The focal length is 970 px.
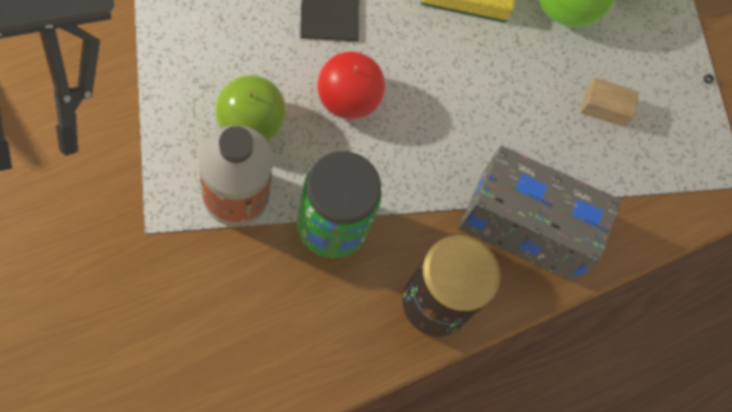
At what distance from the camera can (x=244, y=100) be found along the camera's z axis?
92.0 centimetres

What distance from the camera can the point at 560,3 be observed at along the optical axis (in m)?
1.01

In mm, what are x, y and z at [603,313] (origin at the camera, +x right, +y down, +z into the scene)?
(447, 202, 1886)

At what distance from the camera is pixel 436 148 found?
1.00m

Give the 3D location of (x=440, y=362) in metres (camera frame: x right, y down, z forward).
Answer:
(0.069, 0.147, 0.933)

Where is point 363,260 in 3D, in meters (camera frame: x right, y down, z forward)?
(-0.002, 0.053, 0.955)

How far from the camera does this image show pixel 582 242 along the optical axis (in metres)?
0.90

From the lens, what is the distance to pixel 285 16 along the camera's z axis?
3.373 ft

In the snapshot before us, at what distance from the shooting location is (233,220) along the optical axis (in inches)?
36.54

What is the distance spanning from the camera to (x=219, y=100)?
0.93 metres

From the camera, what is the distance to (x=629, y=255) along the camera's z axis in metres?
0.99

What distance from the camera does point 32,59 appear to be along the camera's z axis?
3.208 ft
